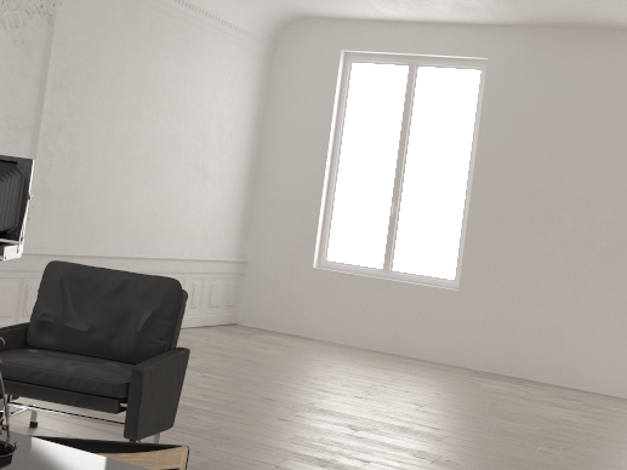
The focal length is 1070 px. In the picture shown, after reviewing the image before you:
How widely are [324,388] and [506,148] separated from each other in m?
4.21

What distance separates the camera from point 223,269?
41.4ft

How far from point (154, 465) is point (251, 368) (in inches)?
274

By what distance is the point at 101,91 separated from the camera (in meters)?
9.78

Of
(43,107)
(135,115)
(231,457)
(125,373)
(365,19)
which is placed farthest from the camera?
(365,19)

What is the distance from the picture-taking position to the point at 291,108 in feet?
42.8

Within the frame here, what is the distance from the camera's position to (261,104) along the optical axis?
1304 cm

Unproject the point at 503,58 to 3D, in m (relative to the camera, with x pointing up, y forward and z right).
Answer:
(1.97, 12.12, 2.11)

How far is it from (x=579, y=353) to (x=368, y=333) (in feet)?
7.60

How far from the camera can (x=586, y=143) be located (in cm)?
1178

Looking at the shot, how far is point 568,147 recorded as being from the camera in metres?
11.8

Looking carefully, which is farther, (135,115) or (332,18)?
(332,18)

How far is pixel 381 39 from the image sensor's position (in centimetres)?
1265

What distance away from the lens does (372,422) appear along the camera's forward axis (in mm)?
7915

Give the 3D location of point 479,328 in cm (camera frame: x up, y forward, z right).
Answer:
(-102, 1213, 180)

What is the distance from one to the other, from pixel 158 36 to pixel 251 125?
98.8 inches

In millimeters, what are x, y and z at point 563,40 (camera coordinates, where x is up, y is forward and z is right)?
(2125, 11897, 2701)

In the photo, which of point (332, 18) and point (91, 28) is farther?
point (332, 18)

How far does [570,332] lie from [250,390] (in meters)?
4.61

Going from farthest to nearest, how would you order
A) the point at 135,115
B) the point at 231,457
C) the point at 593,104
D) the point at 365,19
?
1. the point at 365,19
2. the point at 593,104
3. the point at 135,115
4. the point at 231,457

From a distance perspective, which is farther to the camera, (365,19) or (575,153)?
(365,19)

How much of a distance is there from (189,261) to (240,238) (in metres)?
1.30

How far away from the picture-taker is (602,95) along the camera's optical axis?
11.7 m
